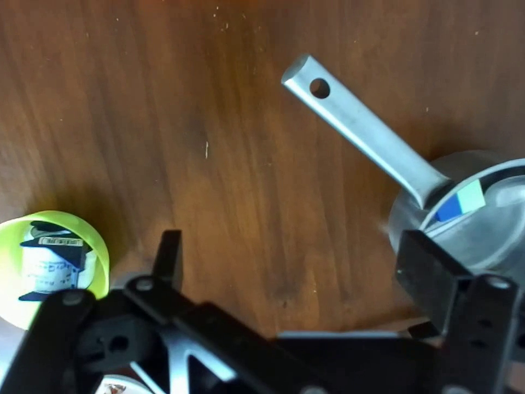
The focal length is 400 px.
**Would moving the handle at <309, 81> a bit to the left, as the camera sees it, bring it sideways closer to the steel saucepan at <501, 239>?**
No

**Which should a helper touch first if told to work through the objects from right to left in this photo, the metal spoon at <516, 189> or the handle at <309, 81>?**
The metal spoon

**Would a gripper entering from the right border of the photo reach the steel saucepan at <501, 239> sooner than one entering from the left border?**
Yes

